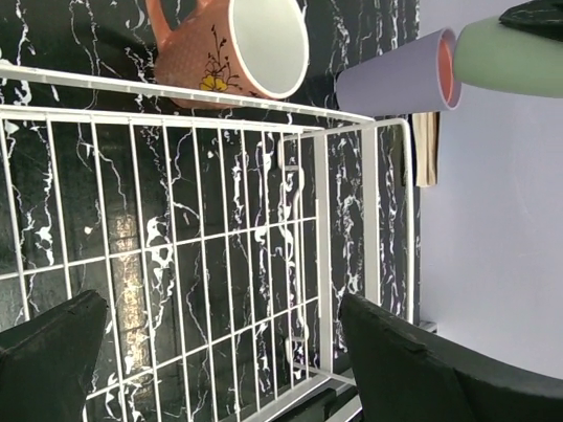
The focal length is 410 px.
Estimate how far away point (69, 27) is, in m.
0.277
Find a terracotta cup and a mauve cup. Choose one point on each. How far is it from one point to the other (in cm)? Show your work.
Terracotta cup: at (252, 37), depth ≈ 29.5 cm
Mauve cup: at (410, 79), depth ≈ 44.1 cm
Difference in the image plane ≈ 18.3 cm
Depth difference = 44.1 − 29.5 = 14.6 cm
Distance = √(difference in the image plane² + depth difference²) = √(18.3² + 14.6²) = 23.4 cm
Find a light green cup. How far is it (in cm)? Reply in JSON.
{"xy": [498, 58], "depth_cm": 36.5}
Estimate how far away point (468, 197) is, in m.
0.751
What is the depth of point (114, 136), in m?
0.304
